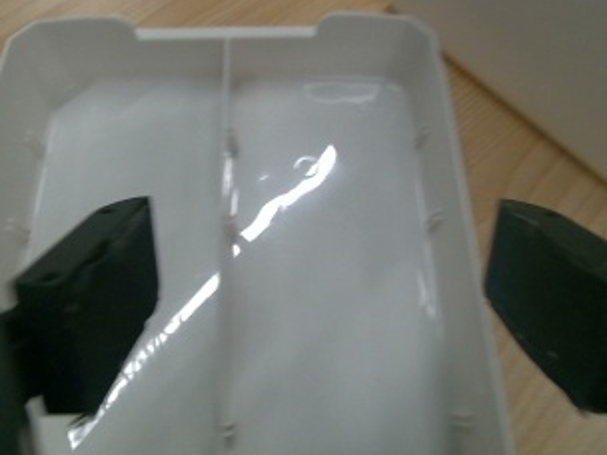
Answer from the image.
Estimate the distance between the camera and point 514,228. In cm, please. 9.2 centimetres
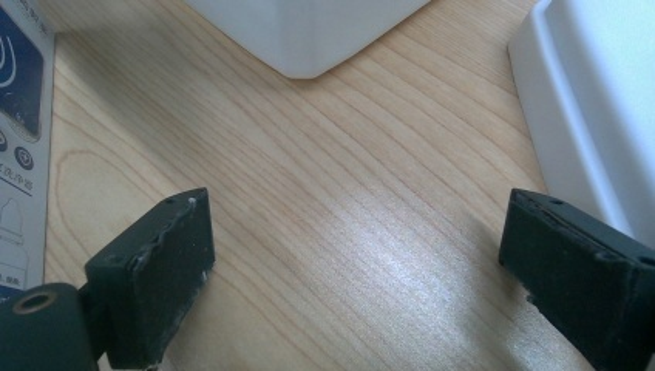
Estimate the distance between the camera and point 258,30. In cm, please. 11.6 centimetres
